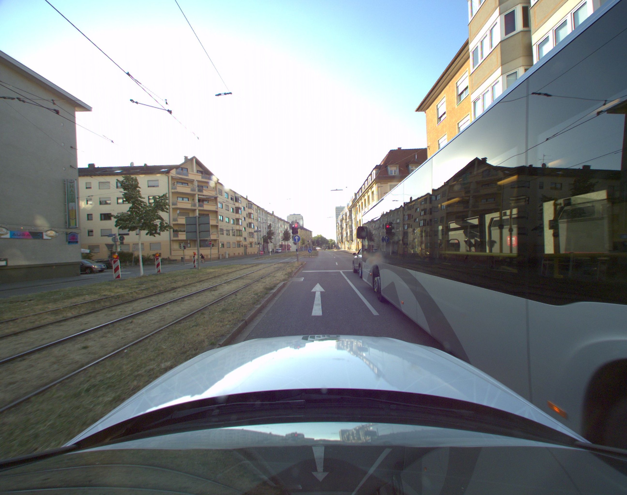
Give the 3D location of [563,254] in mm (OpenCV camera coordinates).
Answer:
(1886, 61, 1802)

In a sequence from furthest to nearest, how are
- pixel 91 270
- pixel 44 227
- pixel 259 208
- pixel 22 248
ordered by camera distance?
pixel 259 208 > pixel 91 270 > pixel 44 227 > pixel 22 248

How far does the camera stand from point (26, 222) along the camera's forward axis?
1664 centimetres

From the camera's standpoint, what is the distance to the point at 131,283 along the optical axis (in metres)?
11.6

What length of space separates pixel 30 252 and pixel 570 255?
27.1 metres

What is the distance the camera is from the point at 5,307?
7.03 metres

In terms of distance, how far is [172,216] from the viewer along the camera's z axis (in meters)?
42.0

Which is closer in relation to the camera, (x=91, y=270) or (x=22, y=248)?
(x=22, y=248)

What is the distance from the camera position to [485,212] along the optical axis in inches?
226

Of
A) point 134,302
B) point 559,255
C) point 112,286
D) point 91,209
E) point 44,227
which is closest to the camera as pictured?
point 559,255

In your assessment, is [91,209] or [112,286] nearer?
[112,286]

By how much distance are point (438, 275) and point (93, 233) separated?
56163 mm

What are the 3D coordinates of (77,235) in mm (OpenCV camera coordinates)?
(-19658, -887, 19196)

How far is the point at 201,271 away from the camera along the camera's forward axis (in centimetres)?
1750

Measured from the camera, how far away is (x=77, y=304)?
7.48m

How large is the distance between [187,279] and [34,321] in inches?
291

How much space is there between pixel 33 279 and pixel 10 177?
23.0ft

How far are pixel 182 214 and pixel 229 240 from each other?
12047mm

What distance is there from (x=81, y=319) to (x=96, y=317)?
0.27 metres

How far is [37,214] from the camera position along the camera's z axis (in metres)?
17.3

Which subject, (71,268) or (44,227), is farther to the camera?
(71,268)

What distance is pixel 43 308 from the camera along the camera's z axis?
6968mm

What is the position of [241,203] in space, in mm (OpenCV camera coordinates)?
(-20242, -11107, 61974)
